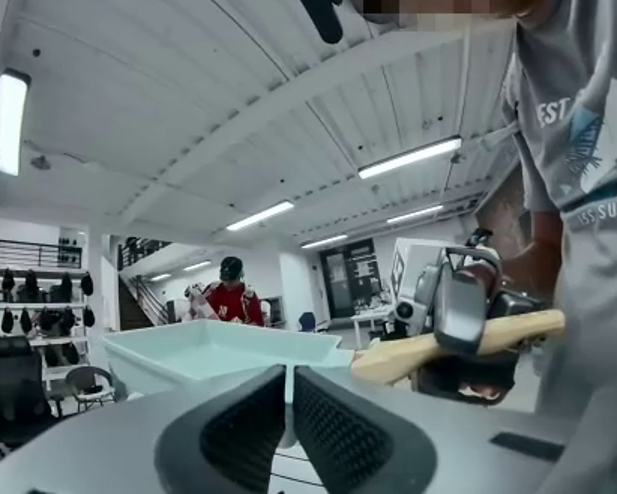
From this vantage point, how far off is pixel column 156, row 165?

~2.21 m.

So how much further back is pixel column 329, row 77 than pixel column 171, row 60, then?

~0.37 m.

What's the z-distance of pixel column 189, row 62 from the camera?

~1.23 m.

